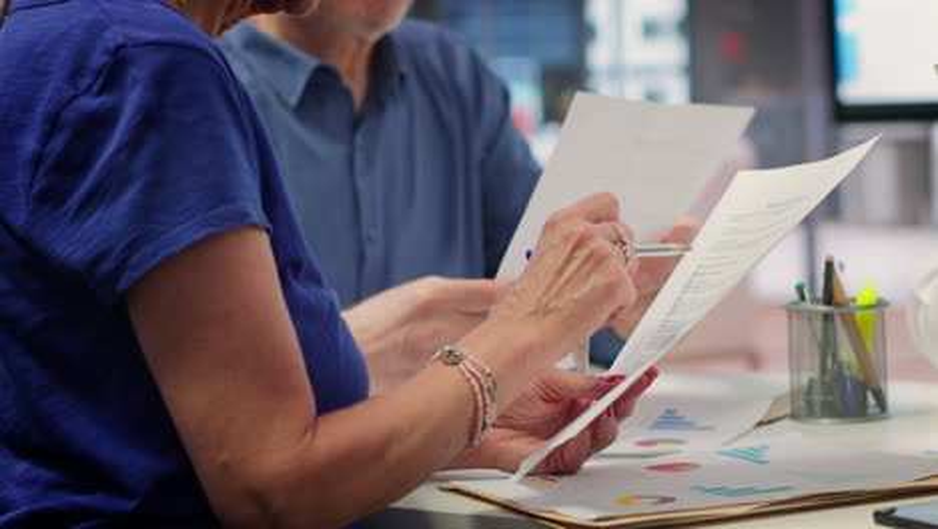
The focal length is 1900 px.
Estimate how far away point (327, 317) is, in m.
1.217
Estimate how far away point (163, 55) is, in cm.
112.8
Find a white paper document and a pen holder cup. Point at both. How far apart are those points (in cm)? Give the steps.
White paper document: pixel (718, 265), depth ≈ 129.4 cm
Pen holder cup: pixel (836, 361), depth ≈ 146.9 cm
Gap in the image plane ≈ 13.7 cm
Depth gap = 146.9 - 129.4 = 17.5 cm
Distance = √(gap in the image plane² + depth gap²) = √(13.7² + 17.5²) = 22.2 cm
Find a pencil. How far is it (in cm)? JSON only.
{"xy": [858, 345], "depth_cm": 146.9}
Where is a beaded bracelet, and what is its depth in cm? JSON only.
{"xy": [476, 383], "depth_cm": 119.1}
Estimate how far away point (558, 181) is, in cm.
142.4
